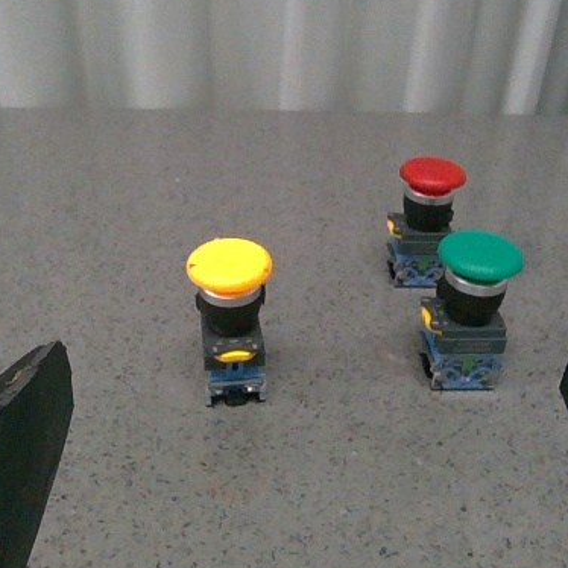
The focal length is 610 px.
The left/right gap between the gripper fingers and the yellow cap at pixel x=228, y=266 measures 20 mm left.
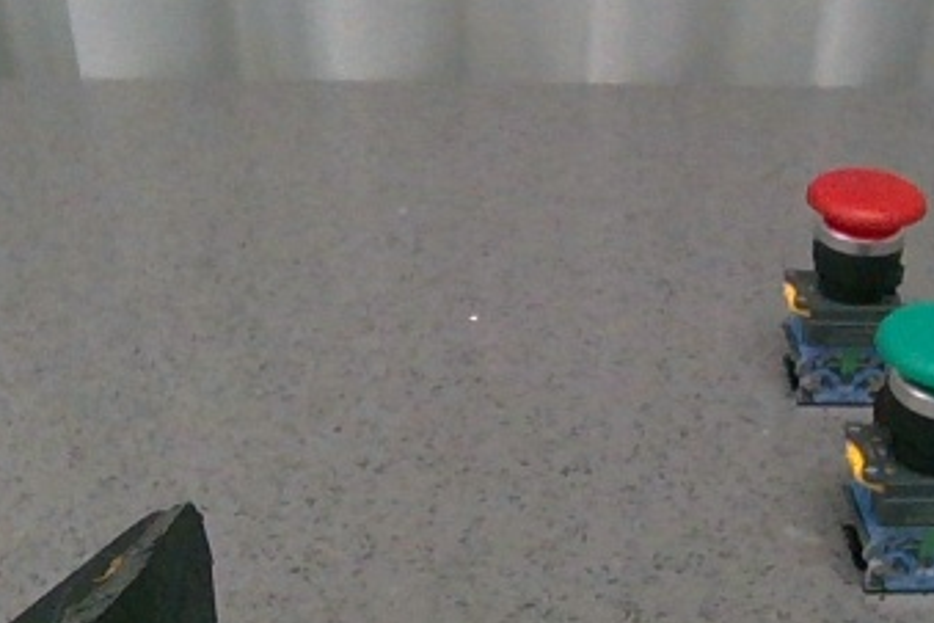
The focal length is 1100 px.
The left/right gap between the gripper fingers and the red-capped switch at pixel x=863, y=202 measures 93 mm right.
